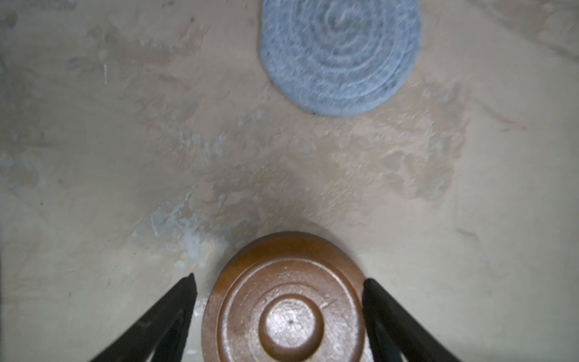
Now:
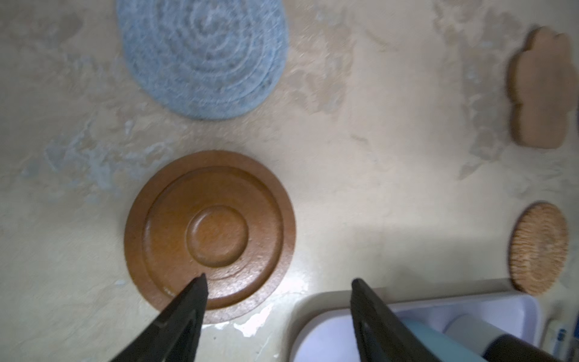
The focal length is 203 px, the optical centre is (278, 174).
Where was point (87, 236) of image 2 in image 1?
hidden
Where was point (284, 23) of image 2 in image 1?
[387, 104]
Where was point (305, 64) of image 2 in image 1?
[405, 144]
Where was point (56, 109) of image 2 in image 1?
[166, 180]
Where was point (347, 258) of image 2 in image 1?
out of view
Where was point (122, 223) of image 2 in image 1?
[202, 293]
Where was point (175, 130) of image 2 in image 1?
[262, 207]
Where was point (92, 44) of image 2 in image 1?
[203, 124]
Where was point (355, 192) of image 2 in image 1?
[455, 298]
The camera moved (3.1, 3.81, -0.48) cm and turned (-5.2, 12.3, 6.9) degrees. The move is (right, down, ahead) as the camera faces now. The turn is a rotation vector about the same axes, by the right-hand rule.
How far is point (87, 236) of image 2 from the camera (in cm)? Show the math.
Match in image 1: hidden, so can't triangulate
Estimated depth ≈ 12.5 cm
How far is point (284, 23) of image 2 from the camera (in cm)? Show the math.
Match in image 1: (387, 104)
Lens distortion: small, but non-square pixels can throw off triangulation
Estimated depth ≈ 14.5 cm
